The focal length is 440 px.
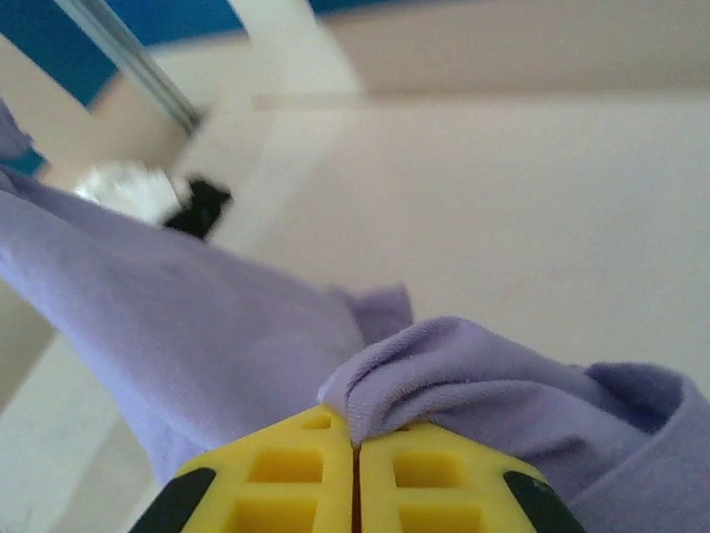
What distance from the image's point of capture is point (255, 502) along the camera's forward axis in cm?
5.8

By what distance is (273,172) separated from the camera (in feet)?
2.135

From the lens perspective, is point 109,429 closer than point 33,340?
Yes

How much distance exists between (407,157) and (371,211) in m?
0.089

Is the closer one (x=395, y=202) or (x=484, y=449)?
(x=484, y=449)

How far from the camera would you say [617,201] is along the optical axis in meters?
0.413

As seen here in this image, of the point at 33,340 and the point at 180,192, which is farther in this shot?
the point at 33,340

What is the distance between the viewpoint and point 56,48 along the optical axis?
26.56 inches

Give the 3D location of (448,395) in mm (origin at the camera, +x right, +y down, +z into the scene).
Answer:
(18, 24, 82)

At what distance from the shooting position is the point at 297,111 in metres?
0.706

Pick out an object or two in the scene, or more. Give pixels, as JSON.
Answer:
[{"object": "t-shirt", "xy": [223, 321]}]

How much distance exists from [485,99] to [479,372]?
53.8 centimetres

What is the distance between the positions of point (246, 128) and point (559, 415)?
741 millimetres

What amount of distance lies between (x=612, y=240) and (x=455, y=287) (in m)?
0.149

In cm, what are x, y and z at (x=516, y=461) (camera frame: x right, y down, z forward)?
(2.5, 3.0, 6.7)

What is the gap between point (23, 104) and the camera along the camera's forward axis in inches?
25.65

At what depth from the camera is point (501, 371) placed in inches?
3.59

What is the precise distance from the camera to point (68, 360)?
62.4cm
